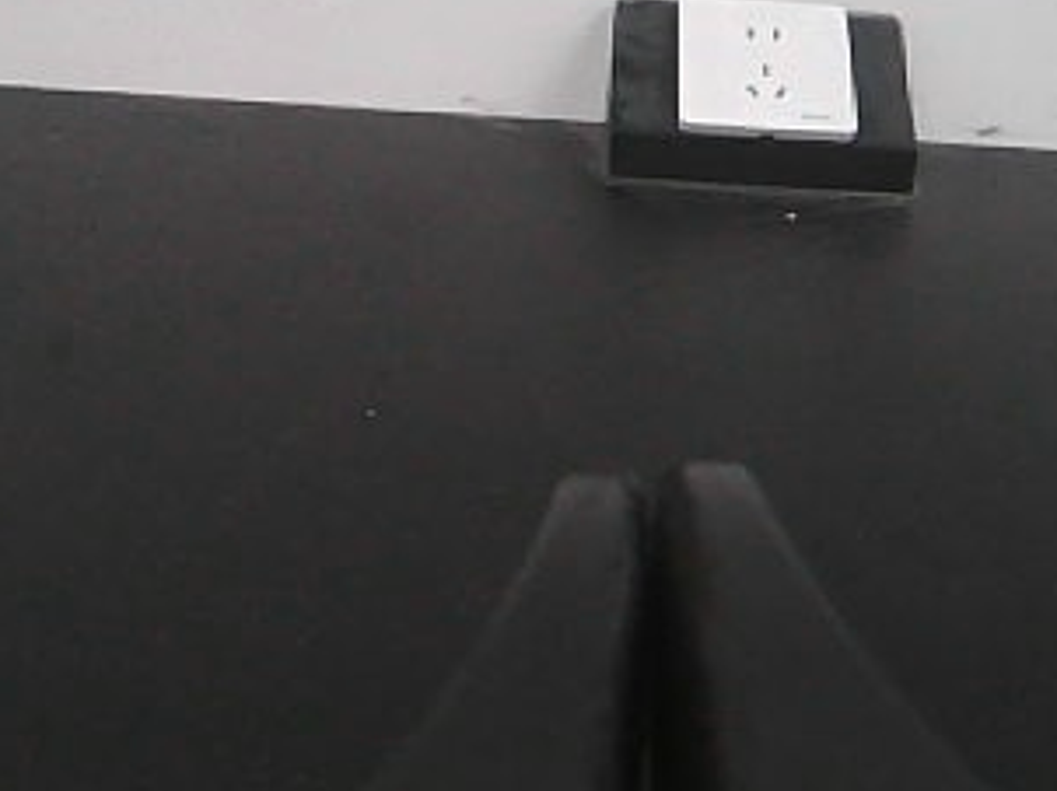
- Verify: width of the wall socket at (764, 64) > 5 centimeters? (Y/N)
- Y
